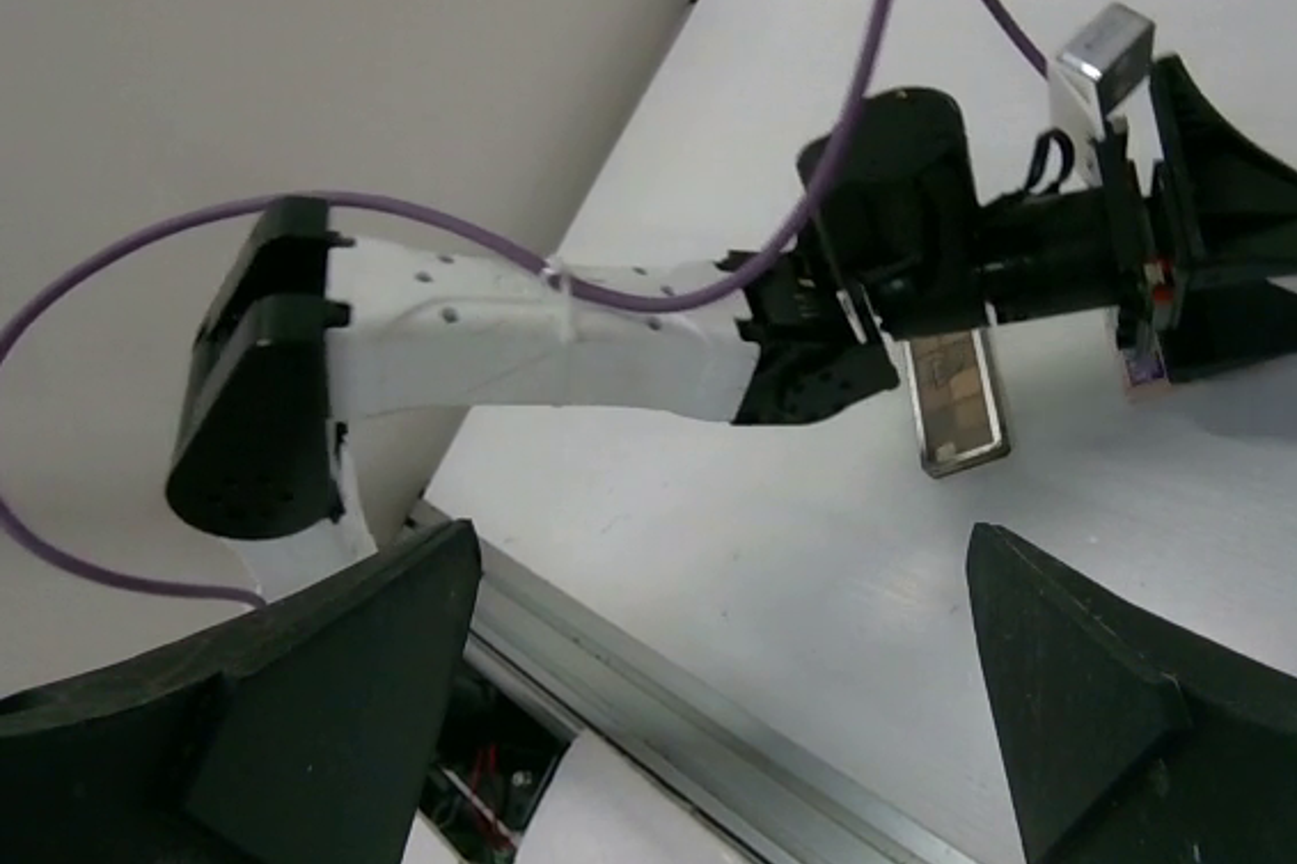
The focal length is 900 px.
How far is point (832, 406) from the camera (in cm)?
43.7
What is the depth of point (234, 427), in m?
0.341
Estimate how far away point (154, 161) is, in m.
0.706
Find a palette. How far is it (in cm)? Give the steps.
Location: (963, 399)
Opposite edges: (913, 410), (999, 395)
Apparent size = √((999 - 913)² + (410 - 395)²) = 87 px
Actual size ≈ 5.4 cm
Depth = focal length · actual size / apparent size = 900 · 5.4 / 87 = 55.9 cm
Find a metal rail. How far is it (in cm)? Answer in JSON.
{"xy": [739, 734], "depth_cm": 55.0}
